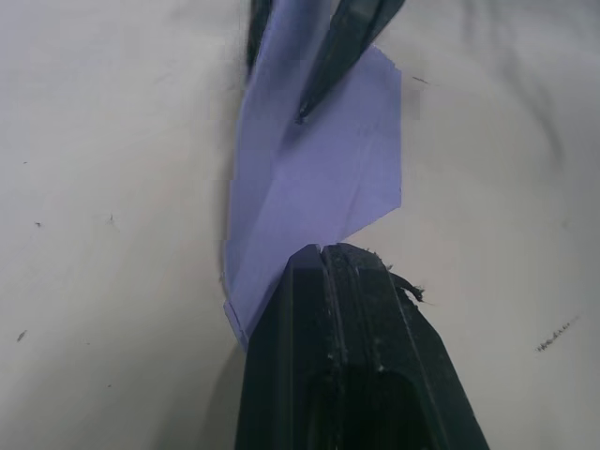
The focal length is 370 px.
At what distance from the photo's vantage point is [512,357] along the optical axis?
0.097 meters

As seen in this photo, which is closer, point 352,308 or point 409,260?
point 352,308

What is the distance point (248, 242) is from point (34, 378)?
56 millimetres

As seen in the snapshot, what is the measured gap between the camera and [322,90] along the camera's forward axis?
112 mm

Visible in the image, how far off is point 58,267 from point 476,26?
8.42 inches

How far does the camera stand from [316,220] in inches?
4.19

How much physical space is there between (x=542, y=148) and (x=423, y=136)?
5.4 cm

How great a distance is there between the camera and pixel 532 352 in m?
0.099

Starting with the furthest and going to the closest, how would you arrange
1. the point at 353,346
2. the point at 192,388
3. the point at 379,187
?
the point at 379,187, the point at 192,388, the point at 353,346

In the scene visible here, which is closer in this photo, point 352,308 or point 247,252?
point 352,308

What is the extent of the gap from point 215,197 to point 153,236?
20 millimetres

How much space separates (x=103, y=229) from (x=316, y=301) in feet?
0.217

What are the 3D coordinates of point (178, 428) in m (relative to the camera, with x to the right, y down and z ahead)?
(-0.026, 0.043, 0.077)

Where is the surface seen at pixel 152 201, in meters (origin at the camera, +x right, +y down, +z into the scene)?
(-0.042, -0.007, 0.105)

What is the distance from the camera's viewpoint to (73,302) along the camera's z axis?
8.8 centimetres

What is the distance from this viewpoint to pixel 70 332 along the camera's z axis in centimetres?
8.5

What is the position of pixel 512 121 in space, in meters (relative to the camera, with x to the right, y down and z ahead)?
(0.089, -0.043, 0.154)

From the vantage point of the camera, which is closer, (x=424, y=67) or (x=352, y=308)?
(x=352, y=308)

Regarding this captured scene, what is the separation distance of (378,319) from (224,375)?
0.132 feet

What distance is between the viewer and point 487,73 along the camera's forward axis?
170 millimetres

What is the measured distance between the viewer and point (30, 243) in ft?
0.309

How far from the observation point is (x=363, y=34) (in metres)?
0.104

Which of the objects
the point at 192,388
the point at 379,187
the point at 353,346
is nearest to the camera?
the point at 353,346
